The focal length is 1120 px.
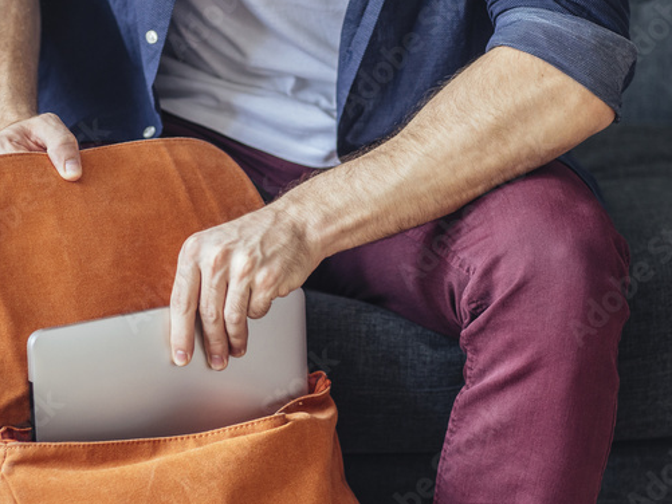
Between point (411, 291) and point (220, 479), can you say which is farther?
point (411, 291)

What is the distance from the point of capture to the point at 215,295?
0.81 m

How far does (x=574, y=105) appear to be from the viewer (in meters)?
0.96

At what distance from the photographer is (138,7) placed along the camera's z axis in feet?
3.61

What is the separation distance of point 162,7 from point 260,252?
1.17 ft

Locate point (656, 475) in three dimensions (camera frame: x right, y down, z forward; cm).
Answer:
(31, 21, 108)

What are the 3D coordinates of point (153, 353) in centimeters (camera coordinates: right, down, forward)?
(-13, 7, 80)

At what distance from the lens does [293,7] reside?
1.12m

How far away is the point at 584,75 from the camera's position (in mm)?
954

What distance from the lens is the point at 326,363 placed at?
0.99 metres

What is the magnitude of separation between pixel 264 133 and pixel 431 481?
0.38m

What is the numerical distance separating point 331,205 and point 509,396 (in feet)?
0.69

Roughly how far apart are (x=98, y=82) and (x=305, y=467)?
21.9 inches

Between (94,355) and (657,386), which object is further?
(657,386)

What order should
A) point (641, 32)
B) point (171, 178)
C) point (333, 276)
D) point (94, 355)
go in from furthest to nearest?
point (641, 32) > point (333, 276) > point (171, 178) > point (94, 355)

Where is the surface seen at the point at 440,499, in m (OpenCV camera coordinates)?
(0.09, 0.21, 0.96)

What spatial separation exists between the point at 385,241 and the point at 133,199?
0.26 metres

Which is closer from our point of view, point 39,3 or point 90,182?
point 90,182

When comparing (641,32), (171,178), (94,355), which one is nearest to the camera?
(94,355)

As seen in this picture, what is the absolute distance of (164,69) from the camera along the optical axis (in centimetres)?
116

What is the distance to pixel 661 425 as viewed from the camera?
3.41ft

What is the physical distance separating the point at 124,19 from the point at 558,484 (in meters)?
0.63

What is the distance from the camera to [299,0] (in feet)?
3.68
